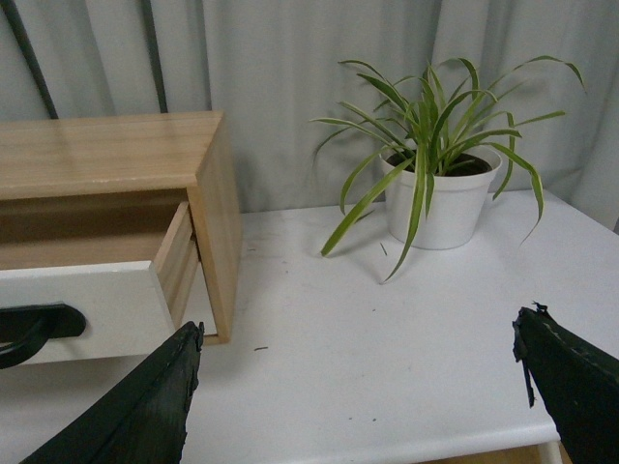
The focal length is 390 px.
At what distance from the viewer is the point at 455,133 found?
58.8 cm

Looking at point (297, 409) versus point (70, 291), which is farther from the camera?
point (297, 409)

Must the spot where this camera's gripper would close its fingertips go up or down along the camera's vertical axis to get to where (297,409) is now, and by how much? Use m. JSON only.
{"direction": "down", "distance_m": 0.146}

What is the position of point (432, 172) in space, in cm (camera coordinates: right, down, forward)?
(18.3, -9.6, 57.4)

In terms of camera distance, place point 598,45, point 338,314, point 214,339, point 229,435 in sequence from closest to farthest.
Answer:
point 229,435
point 214,339
point 338,314
point 598,45

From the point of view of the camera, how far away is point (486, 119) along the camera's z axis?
606 millimetres

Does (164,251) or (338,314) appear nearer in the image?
(164,251)

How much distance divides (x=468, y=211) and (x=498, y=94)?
22.4cm

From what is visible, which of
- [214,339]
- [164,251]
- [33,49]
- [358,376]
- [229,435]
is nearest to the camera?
[164,251]

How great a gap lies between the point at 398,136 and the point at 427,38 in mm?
157

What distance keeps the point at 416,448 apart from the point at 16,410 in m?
0.389

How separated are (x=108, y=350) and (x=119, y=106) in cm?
45.1

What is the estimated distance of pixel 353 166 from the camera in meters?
0.705

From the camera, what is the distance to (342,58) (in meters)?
0.600

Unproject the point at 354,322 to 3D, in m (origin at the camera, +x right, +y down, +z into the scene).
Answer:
(0.055, 0.106, 0.477)

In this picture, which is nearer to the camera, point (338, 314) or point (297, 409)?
point (297, 409)

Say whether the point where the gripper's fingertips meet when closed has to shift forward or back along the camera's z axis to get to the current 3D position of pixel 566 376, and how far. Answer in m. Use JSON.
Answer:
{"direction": "back", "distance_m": 0.019}

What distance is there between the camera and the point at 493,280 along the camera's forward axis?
0.539 m

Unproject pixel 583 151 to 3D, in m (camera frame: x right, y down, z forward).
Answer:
(0.512, -0.160, 0.713)

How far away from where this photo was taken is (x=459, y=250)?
0.605m

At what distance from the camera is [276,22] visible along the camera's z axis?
56.1 cm

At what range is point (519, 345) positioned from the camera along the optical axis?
99 mm

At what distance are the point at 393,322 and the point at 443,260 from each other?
163mm

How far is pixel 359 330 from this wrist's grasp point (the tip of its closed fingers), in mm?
379

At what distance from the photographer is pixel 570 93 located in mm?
650

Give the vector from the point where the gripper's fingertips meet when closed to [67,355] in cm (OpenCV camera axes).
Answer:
(-18.1, 6.2, 17.2)

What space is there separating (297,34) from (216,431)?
21.11 inches
